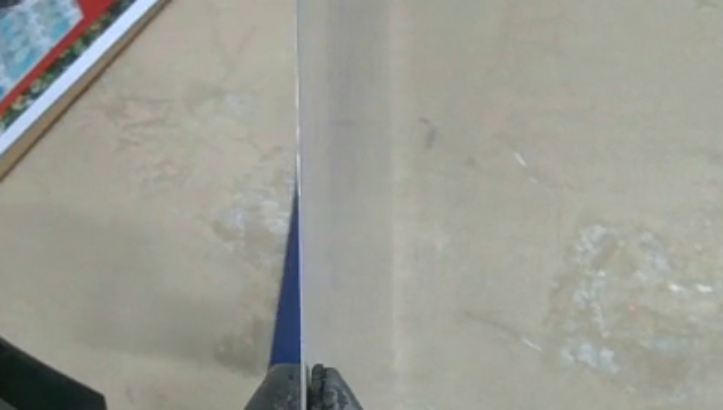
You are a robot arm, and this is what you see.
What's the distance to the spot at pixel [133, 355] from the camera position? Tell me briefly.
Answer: About 21.4 inches.
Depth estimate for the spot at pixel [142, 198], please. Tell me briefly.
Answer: Looks like 21.8 inches.
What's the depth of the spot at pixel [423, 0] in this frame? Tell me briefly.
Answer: Maybe 18.7 inches.
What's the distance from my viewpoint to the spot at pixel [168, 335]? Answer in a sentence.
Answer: I'd say 20.9 inches.
